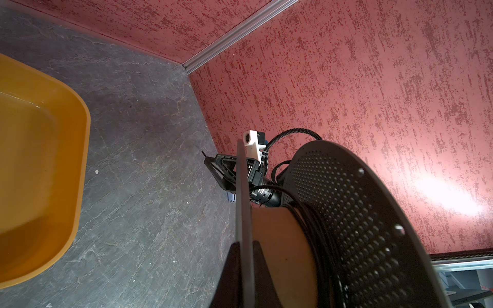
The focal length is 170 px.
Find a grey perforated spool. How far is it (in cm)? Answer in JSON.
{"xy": [389, 276], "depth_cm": 7.5}
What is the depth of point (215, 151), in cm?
72.4
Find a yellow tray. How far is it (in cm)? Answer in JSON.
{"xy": [45, 118], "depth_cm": 27.5}
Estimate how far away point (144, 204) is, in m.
0.385
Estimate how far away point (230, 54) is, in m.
0.707
